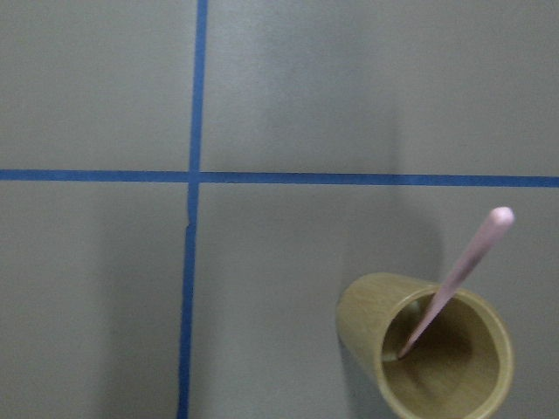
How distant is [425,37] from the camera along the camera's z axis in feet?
1.257

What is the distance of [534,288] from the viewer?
36.3 centimetres

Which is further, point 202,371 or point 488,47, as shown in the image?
point 488,47

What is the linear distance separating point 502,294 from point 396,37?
25.6 cm

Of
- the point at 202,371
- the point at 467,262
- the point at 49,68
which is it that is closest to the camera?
the point at 467,262

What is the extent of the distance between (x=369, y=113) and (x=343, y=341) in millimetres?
206

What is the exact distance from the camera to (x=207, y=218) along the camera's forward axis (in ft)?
1.197

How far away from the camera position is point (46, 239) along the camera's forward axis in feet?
1.186

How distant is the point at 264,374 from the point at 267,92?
0.255 metres

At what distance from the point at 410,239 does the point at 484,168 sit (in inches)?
3.78

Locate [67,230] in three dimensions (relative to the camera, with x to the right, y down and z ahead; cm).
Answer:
(-19.1, 2.0, 36.2)

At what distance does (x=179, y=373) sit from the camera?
0.352 m

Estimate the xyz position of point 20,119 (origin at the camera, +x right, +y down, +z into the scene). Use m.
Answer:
(-0.240, -0.082, 0.371)

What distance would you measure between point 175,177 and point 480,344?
0.901ft

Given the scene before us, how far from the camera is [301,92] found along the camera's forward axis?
37.7 centimetres

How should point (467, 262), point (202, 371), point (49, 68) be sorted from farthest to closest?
point (49, 68), point (202, 371), point (467, 262)

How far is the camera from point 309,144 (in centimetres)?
37.2

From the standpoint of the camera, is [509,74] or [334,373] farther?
[509,74]

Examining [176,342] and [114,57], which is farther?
[114,57]

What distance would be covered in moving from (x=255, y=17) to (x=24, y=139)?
9.56 inches

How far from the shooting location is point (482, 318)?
24.6 cm

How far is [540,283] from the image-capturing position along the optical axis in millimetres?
363

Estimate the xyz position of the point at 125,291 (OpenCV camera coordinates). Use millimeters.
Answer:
(-138, 74, 358)
